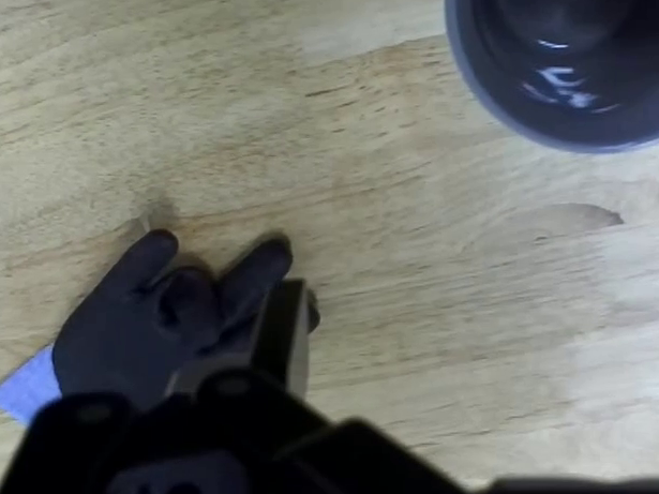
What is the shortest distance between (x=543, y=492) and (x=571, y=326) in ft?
0.960

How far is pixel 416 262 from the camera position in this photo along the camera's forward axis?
1.232 ft

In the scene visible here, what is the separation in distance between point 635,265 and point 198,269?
20.9 centimetres

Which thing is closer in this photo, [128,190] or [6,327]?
[128,190]

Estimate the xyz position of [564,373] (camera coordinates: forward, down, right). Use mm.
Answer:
(382, 62, 115)

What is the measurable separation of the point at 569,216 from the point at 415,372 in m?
0.111

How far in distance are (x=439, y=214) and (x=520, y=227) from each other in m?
0.037

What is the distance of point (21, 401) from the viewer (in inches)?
17.54

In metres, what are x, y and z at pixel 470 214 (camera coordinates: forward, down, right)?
(0.361, -0.015, 0.066)

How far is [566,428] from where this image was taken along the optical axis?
1.292 feet

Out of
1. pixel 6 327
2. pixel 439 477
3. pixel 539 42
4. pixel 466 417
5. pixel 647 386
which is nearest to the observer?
pixel 439 477

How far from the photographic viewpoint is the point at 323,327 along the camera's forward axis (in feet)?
1.310

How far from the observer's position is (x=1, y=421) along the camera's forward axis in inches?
18.20

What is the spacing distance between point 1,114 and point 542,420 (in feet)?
1.007

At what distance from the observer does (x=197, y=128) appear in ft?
1.221

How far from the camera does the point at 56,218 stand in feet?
1.330

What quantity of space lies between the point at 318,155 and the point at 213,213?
6.2 centimetres

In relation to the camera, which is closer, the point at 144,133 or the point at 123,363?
the point at 144,133

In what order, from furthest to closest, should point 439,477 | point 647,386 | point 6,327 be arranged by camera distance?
point 6,327 → point 647,386 → point 439,477

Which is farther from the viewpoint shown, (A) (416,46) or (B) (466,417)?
(B) (466,417)

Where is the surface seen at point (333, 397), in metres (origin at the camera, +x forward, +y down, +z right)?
(0.413, 0.078, 0.003)

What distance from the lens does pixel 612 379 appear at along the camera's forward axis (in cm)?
37.9

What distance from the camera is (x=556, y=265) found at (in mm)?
362
